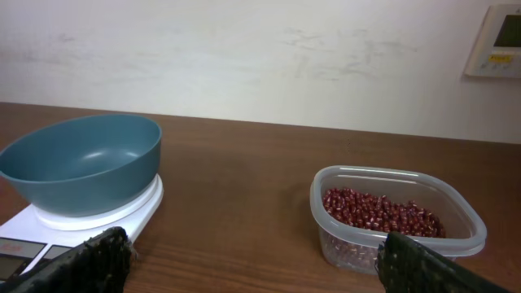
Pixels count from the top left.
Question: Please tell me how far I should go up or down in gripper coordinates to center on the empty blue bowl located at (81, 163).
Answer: down 0.11 m

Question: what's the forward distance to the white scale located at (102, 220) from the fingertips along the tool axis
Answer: 0.16 m

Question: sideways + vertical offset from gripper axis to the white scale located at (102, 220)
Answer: left 0.18 m / down 0.13 m

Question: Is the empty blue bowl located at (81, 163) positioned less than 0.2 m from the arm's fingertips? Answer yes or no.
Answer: no

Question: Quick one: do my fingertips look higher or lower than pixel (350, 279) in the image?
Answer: higher

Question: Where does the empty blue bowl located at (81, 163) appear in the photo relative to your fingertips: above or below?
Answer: above

